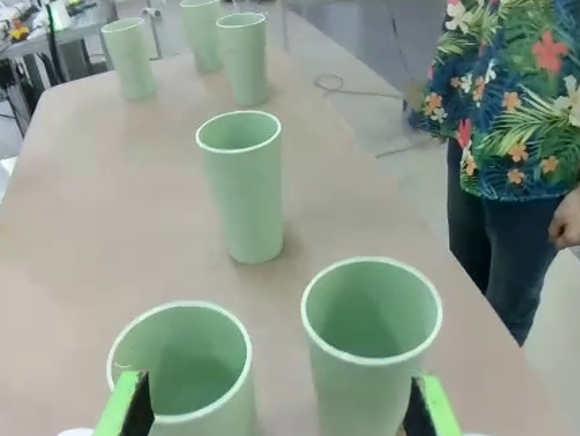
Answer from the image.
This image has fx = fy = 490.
**is the spot at (27, 116) behind the spot at (215, 382) depth-wise**
yes

**What's the straight distance from the spot at (89, 355) over to the spot at (204, 390)? (in mm) Reply in plain English.**
The spot at (89, 355) and the spot at (204, 390) are 187 mm apart.

**Tell me the distance between the spot at (76, 142) and the spot at (374, 105). (in mm) Reply in plain English.**
The estimated distance from the spot at (374, 105) to the spot at (76, 142) is 2274 mm.

**Nearer to camera: the spot at (204, 390), or the spot at (89, 355)? Reply in plain English.**
Of the spot at (204, 390) and the spot at (89, 355), the lower depth value goes to the spot at (204, 390).

**How much distance separates the camera from the spot at (27, 234)? (in mm) Reply in plain English.**
From the viewpoint of this photo, the spot at (27, 234) is 646 mm away.

**How far from the camera would you say the spot at (76, 142) is? (in mm) Reply in plain English.**
The estimated depth of the spot at (76, 142) from the camera is 858 mm.

**Let me check the distance from the spot at (27, 116) to the spot at (215, 382). (in mm) Reply in plain English.**
The Euclidean distance from the spot at (27, 116) to the spot at (215, 382) measures 2465 mm.

**camera to the spot at (374, 105) distance pls
(in mm) Reply in plain English.**
Along the camera's viewing axis, the spot at (374, 105) is 2869 mm out.

